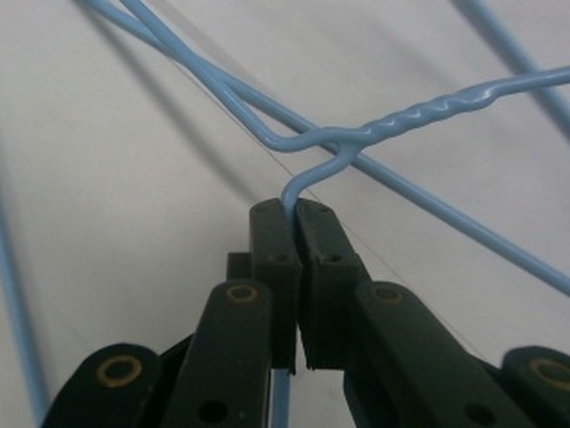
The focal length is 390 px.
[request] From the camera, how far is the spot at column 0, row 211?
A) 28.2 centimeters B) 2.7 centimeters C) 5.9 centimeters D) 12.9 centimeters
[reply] D
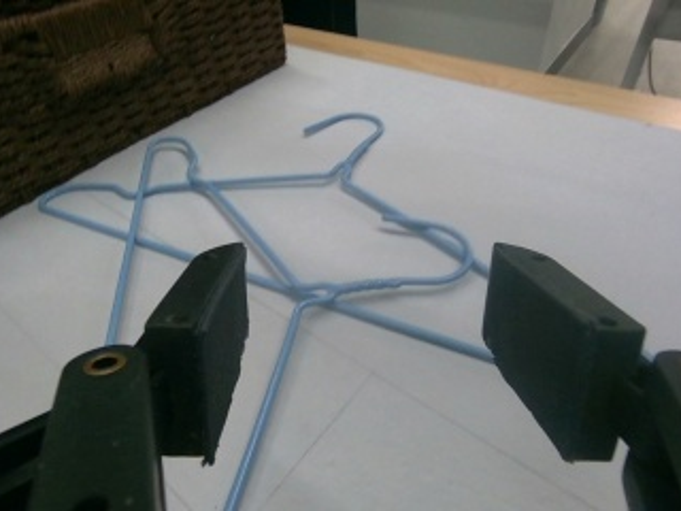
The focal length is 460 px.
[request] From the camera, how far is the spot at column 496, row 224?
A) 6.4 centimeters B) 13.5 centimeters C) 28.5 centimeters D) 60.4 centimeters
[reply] C
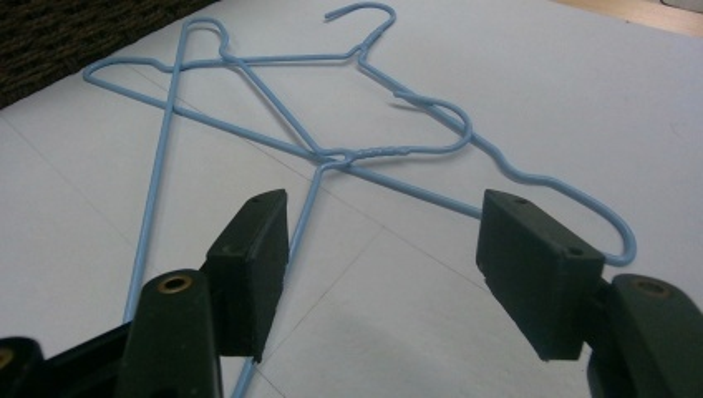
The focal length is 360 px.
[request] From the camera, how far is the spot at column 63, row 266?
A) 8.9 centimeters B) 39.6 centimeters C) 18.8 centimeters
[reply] C
